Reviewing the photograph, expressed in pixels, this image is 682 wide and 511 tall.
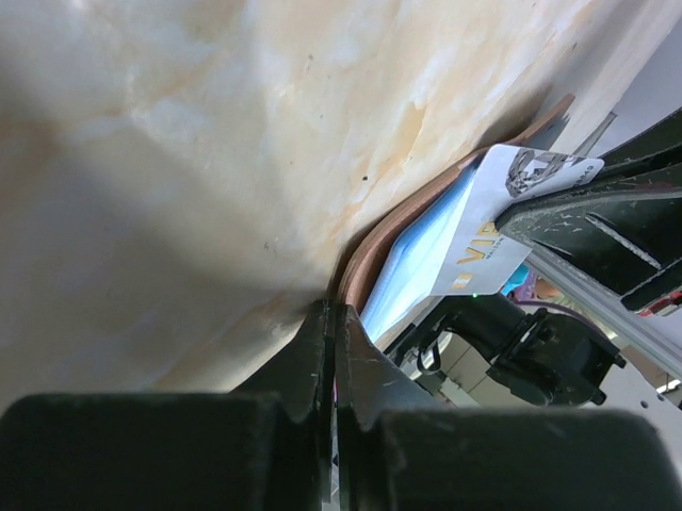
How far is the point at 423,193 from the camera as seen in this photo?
0.148 m

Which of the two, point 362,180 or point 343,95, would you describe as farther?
point 362,180

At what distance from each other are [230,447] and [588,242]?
21.2 cm

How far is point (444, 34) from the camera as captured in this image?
91mm

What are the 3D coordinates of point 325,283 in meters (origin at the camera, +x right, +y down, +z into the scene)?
(-0.005, 0.008, 0.138)

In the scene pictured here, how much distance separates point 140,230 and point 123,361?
31 millimetres

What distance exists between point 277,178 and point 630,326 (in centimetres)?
77.8

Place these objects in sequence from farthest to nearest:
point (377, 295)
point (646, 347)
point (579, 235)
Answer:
1. point (646, 347)
2. point (579, 235)
3. point (377, 295)

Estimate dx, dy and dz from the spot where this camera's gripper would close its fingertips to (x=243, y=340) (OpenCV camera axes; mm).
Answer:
(-22, 2, -31)

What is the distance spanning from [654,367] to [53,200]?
853 millimetres

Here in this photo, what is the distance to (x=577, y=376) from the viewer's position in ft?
1.349

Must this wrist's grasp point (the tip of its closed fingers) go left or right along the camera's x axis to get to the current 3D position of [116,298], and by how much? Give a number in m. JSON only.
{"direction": "left", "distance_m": 0.030}

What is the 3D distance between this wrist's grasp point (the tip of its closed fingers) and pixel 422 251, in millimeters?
43

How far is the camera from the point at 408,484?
0.097 ft

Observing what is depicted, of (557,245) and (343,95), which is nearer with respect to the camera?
(343,95)

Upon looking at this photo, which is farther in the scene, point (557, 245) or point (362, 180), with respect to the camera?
point (557, 245)

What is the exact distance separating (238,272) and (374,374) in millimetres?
33

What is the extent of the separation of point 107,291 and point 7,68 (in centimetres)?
3.5

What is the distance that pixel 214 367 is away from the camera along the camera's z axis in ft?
0.378

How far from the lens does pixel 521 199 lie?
0.623 ft

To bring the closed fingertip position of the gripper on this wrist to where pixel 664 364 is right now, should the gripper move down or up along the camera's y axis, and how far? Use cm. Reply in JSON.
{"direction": "down", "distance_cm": 14.7}

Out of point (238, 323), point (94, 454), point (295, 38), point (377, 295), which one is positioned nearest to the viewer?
point (94, 454)

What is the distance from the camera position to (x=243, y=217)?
0.079 metres

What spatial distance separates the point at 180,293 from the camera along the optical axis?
0.080m

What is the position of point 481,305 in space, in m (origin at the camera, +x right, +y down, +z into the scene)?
(0.139, 0.049, 0.461)

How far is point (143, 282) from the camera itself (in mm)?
70

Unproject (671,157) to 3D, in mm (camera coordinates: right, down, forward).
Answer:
(138, -41, 193)
